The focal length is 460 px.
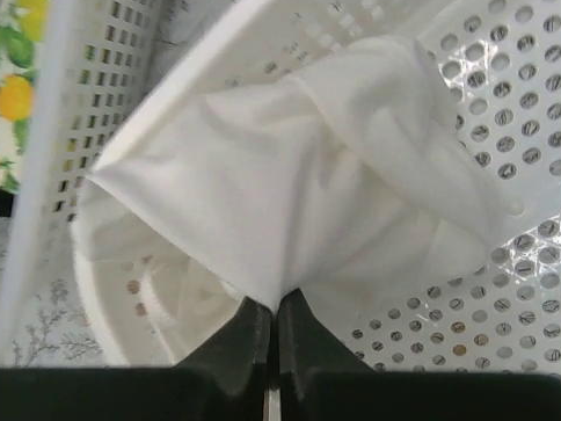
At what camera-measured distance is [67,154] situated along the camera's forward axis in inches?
7.74

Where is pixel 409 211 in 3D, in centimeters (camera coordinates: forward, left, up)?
(17.5, -5.0, -0.1)

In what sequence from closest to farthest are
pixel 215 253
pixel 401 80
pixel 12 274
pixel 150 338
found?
1. pixel 215 253
2. pixel 401 80
3. pixel 12 274
4. pixel 150 338

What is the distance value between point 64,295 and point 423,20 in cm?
29.5

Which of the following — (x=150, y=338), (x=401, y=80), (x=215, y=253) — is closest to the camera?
(x=215, y=253)

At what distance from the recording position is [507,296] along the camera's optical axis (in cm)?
21.7

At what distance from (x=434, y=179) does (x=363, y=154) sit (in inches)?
1.31

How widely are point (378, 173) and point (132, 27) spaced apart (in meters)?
0.147

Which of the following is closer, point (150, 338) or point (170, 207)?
point (170, 207)

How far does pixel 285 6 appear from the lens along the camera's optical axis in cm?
16.4

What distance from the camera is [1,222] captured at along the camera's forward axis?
299 millimetres

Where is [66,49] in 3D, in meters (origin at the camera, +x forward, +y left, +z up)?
(0.171, 0.080, 0.060)

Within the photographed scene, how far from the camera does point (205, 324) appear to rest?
218 millimetres

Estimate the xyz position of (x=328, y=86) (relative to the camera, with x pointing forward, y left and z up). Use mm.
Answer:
(155, -16, 42)

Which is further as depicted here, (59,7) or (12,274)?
(12,274)

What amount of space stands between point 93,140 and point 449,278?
178mm

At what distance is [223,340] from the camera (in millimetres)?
92

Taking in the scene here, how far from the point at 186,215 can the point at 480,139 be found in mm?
148

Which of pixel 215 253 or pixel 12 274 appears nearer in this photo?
pixel 215 253

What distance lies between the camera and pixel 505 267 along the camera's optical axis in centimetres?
21.6

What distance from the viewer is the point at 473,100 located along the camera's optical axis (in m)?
0.212

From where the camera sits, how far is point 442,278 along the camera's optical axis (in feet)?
0.662

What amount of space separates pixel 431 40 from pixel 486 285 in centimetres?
12.0
